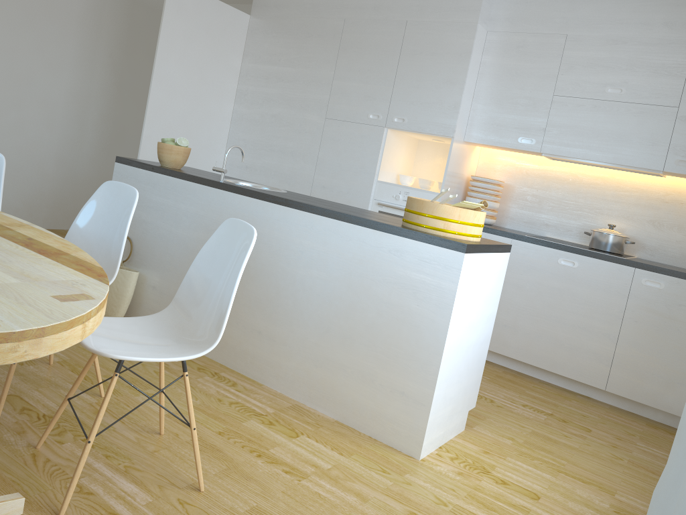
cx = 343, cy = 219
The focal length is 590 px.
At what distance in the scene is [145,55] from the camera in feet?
20.8

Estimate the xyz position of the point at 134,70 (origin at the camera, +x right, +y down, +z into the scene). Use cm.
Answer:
(-220, -158, 627)

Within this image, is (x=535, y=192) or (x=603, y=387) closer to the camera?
(x=603, y=387)

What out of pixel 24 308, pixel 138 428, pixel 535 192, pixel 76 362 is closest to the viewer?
pixel 24 308

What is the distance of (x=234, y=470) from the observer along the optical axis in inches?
85.2

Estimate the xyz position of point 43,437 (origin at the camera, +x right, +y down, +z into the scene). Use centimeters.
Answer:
(-103, 75, 204)

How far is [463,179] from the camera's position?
15.6 ft

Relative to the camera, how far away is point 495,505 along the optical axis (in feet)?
7.52

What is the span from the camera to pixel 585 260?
3893 millimetres

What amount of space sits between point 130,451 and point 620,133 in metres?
3.52

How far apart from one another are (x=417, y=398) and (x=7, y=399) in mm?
1661

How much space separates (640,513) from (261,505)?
1.60m

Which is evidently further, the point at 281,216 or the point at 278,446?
the point at 281,216

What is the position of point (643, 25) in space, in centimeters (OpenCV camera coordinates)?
(200, -129, 394)

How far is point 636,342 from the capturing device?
12.2 ft

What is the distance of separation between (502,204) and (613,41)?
1.44 metres

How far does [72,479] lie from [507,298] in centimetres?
311

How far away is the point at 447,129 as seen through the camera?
4.47 m

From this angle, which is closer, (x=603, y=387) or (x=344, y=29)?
(x=603, y=387)

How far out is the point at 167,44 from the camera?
16.2 feet

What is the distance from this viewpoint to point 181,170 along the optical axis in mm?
3598

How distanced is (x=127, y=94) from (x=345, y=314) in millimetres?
4531

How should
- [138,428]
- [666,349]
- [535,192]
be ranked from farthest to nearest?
[535,192], [666,349], [138,428]
